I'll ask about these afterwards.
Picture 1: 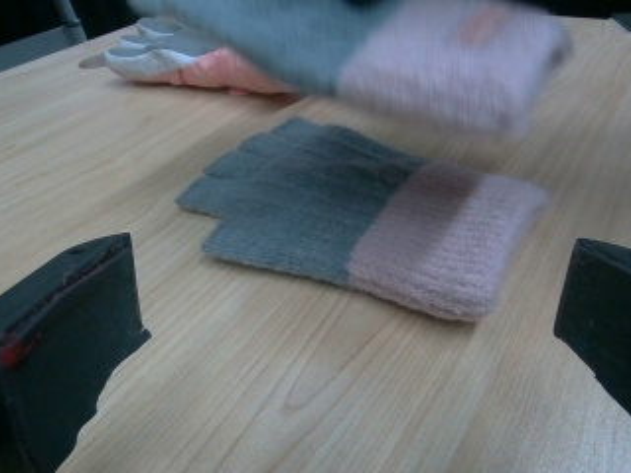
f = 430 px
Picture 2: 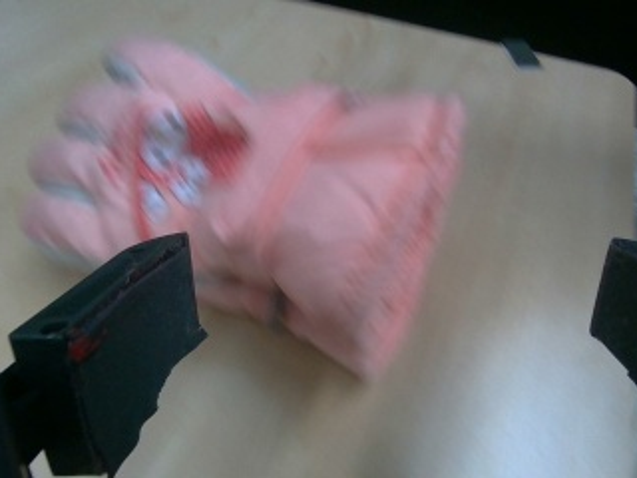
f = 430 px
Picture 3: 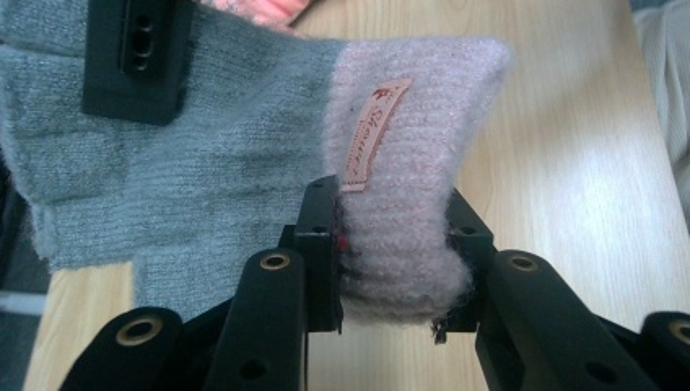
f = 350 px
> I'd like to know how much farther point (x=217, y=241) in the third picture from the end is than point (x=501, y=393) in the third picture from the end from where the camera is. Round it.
Point (x=217, y=241) in the third picture from the end is farther by 5 cm.
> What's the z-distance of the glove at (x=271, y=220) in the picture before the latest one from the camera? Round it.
Estimated at 16 cm.
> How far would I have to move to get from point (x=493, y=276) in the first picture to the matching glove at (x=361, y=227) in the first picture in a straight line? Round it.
Around 5 cm.
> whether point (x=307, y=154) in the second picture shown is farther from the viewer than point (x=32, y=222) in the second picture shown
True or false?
false
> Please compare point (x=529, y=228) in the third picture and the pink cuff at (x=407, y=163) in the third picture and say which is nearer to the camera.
Looks like the pink cuff at (x=407, y=163) in the third picture.
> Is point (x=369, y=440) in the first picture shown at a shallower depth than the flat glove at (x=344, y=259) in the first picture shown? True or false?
true
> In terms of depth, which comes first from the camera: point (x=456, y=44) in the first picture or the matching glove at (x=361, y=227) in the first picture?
Going with point (x=456, y=44) in the first picture.
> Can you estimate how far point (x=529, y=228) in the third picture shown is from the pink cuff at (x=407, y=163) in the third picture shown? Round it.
My estimate is 21 cm.
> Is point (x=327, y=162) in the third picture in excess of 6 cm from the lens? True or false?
true
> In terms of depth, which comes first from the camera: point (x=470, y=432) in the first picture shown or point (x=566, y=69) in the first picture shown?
Should be point (x=470, y=432) in the first picture shown.
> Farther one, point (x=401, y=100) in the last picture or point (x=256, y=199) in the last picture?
Probably point (x=256, y=199) in the last picture.
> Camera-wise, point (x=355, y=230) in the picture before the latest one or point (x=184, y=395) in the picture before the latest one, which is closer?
Point (x=355, y=230) in the picture before the latest one sits closer.
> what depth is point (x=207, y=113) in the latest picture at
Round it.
Maybe 13 cm.
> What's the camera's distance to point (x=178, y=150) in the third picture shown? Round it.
The depth is 12 cm.
